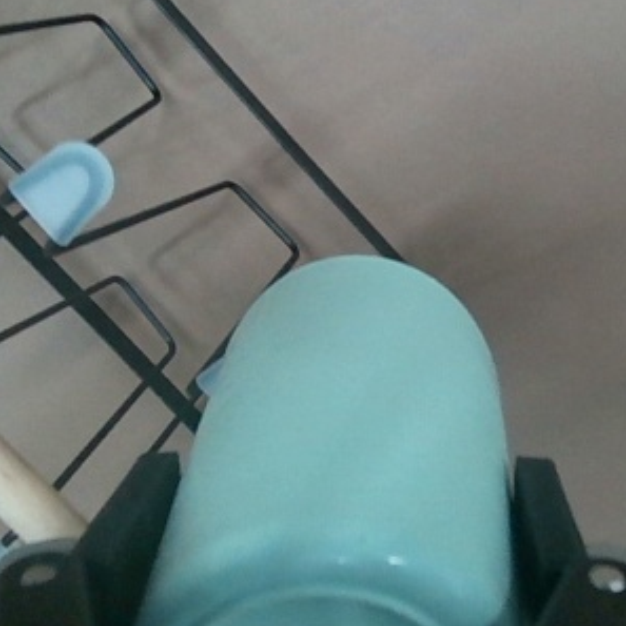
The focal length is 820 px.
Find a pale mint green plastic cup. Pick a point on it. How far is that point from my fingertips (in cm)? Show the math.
Where the fingertips would meet: at (352, 494), depth ≈ 16.4 cm
Pale mint green plastic cup: at (338, 557), depth ≈ 10.6 cm
Ahead = object depth - fingertip depth = 10.6 - 16.4 = -5.8 cm
Right of the fingertips ≈ 0.2 cm
Down from the fingertips ≈ -1.3 cm
Total distance = √(ahead² + right² + down²) = √((-5.8)² + 0.2² + (-1.3)²) = 5.9 cm
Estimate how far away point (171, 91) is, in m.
0.35
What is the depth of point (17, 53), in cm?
35.4
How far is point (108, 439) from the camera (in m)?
0.40
